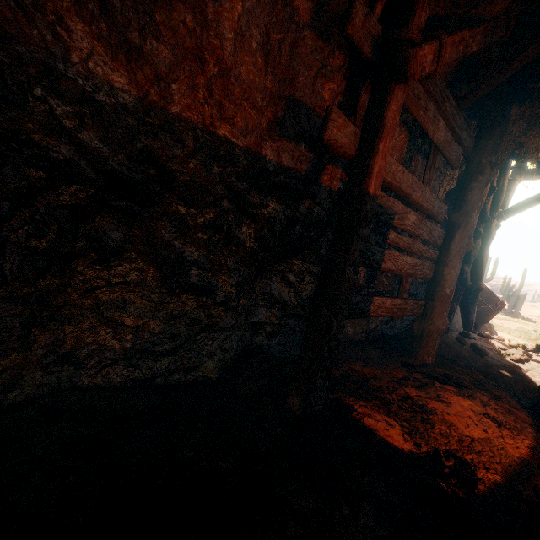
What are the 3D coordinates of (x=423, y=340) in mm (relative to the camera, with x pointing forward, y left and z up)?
(3906, -2216, -1019)

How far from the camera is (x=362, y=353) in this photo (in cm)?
407

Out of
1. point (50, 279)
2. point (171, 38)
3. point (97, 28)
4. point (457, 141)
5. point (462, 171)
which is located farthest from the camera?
point (462, 171)

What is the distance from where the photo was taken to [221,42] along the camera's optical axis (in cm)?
164

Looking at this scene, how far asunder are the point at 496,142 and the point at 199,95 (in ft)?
13.1

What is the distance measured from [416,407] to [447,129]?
9.98ft

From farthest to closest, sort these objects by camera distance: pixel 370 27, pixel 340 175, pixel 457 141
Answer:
pixel 457 141 → pixel 340 175 → pixel 370 27

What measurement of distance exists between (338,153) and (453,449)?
2.53 meters

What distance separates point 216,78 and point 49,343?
2043 millimetres

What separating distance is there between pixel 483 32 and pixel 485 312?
7.58 meters

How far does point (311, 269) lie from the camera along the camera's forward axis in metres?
3.12

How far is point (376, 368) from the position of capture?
11.8 feet

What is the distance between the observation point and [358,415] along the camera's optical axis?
246 cm

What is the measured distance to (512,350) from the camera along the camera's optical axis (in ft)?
17.7

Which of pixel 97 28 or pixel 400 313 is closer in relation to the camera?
pixel 97 28

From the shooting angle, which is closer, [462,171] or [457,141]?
[457,141]

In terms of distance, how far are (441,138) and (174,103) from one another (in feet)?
9.54

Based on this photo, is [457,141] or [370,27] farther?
[457,141]

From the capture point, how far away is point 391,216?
2.76 m

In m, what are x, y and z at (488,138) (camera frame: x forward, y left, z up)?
(3.60, -2.92, 1.75)

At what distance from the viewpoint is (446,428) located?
7.93ft

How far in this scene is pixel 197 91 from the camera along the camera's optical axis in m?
1.68

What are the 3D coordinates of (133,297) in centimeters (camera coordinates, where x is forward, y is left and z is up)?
(212, 107, -22)
